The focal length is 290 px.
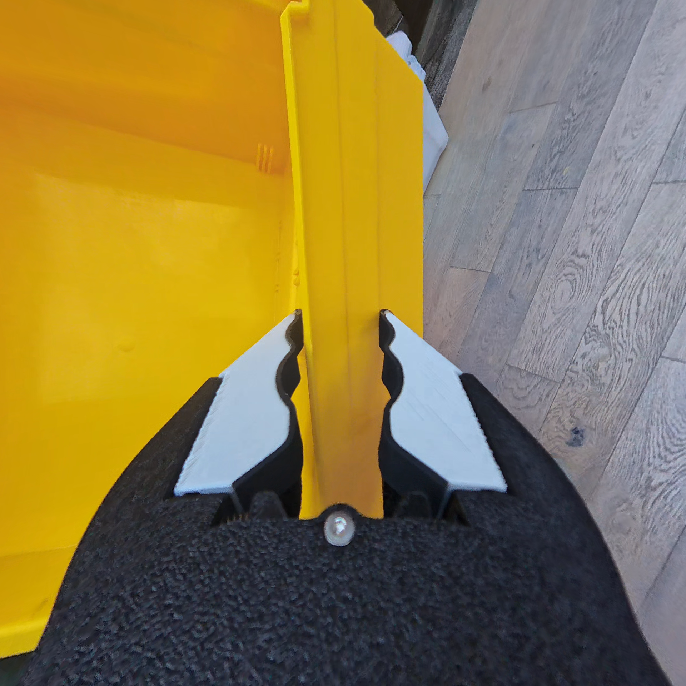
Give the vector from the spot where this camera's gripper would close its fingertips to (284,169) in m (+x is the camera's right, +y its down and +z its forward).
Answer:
(-0.041, -0.109, 0.051)

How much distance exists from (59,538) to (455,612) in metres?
0.239

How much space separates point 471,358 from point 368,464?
103.4 centimetres

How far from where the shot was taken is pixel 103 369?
17.6 cm

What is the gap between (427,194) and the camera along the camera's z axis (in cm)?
132.1

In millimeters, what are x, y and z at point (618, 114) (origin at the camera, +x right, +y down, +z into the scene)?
(838, -695, 876)

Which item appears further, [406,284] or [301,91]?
[406,284]

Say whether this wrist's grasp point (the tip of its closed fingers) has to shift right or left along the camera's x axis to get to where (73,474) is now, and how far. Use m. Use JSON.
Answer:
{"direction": "left", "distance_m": 0.163}

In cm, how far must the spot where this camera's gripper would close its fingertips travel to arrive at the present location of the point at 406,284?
4.3

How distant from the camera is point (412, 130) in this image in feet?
0.507

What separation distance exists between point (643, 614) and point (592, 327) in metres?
0.728

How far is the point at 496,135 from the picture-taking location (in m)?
1.131

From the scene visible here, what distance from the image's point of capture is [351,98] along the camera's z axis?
0.123 meters

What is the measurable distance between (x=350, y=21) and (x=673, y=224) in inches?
43.34

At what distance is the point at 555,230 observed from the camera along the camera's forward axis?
3.111 feet

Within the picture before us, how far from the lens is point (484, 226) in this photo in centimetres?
111.5

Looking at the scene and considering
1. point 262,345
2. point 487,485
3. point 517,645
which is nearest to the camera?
point 517,645

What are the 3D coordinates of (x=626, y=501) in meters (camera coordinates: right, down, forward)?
(0.746, 0.415, 0.756)

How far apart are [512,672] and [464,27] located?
6.603 ft

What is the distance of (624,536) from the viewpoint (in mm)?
751

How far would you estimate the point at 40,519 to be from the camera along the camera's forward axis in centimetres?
16.8

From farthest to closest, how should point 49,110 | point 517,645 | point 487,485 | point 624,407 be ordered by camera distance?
1. point 624,407
2. point 49,110
3. point 487,485
4. point 517,645

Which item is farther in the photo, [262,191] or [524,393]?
[524,393]

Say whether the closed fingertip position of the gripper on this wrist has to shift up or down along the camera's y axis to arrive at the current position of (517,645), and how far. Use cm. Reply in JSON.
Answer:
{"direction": "down", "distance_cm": 5.6}

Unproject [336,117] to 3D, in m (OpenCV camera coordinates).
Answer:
(-0.003, -0.093, 0.119)

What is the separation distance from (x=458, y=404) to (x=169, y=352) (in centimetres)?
18.3
